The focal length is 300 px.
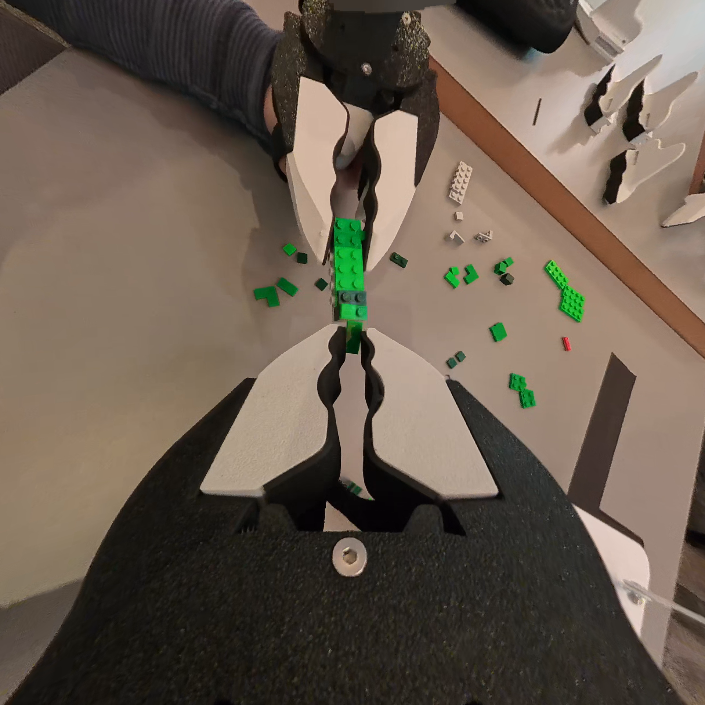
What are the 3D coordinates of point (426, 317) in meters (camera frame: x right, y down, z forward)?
(0.070, -0.033, 0.281)

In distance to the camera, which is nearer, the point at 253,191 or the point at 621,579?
the point at 253,191

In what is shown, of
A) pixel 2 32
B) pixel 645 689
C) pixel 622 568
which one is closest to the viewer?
pixel 645 689

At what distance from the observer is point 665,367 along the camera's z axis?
0.383m

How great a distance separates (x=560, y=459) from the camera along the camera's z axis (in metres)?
0.309

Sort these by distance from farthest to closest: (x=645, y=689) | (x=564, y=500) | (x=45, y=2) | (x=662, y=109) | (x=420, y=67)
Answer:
(x=662, y=109), (x=45, y=2), (x=420, y=67), (x=564, y=500), (x=645, y=689)

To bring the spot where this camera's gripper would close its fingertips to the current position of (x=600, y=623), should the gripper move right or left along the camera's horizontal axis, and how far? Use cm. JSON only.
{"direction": "right", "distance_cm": 3.8}

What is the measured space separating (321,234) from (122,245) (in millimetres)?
157

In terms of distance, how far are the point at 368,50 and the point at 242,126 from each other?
139 millimetres

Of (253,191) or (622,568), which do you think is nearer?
(253,191)

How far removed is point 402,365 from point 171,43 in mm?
273

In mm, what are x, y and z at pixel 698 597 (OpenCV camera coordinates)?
(1502, 1065, 1285)

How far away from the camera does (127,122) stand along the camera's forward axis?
0.221 m

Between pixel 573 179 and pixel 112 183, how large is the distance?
0.439 metres

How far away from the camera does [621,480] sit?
332mm

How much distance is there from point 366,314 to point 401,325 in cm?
11.7

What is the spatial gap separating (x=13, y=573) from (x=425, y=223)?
0.391m

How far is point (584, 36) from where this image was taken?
0.370 meters

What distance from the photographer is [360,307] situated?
0.158m

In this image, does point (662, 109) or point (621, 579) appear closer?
point (621, 579)

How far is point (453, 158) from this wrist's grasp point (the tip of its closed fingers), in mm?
285

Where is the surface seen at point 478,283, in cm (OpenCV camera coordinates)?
(13.0, -7.2, 30.6)

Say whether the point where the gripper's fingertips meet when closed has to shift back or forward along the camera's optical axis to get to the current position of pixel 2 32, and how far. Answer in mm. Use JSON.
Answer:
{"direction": "forward", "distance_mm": 102}

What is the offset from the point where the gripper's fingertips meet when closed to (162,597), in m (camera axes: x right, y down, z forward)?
(-0.029, 0.047, -0.099)

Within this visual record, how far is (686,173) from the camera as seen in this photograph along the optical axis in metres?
0.407

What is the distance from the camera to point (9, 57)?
0.803ft

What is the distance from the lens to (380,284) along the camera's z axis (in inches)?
10.65
